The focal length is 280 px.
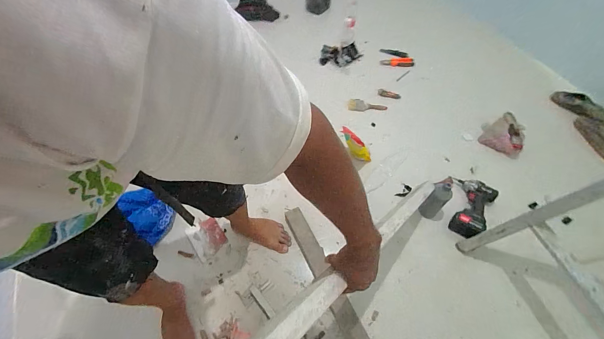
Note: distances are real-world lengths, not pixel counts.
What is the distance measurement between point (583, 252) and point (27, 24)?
161.7cm

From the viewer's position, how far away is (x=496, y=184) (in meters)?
1.19

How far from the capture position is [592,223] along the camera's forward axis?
3.572 feet

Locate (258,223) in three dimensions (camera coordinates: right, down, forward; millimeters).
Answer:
(-180, 226, 1166)

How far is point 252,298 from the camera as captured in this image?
1023mm

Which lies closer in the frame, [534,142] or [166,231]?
[166,231]

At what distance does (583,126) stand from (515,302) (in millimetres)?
1078

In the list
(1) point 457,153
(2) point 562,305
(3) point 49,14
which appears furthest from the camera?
(1) point 457,153

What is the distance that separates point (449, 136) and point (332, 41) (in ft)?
3.28

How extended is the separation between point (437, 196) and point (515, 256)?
15.36 inches

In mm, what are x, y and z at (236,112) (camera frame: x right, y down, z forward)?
(-46, -40, 198)

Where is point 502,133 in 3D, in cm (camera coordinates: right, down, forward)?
(93.5, -16.7, 130.9)

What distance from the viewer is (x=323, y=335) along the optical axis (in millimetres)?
927

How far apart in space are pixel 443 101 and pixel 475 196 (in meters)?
0.61

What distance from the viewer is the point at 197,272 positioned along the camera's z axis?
1080 mm

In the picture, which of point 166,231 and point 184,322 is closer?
point 184,322

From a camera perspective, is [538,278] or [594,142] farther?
[594,142]

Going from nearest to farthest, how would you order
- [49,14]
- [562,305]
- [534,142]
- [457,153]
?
1. [49,14]
2. [562,305]
3. [457,153]
4. [534,142]

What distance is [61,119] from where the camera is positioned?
0.12 meters

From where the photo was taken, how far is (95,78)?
0.12 metres

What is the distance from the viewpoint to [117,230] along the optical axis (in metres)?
0.65

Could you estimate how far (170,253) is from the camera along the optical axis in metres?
1.11

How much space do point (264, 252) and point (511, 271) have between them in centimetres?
95.3
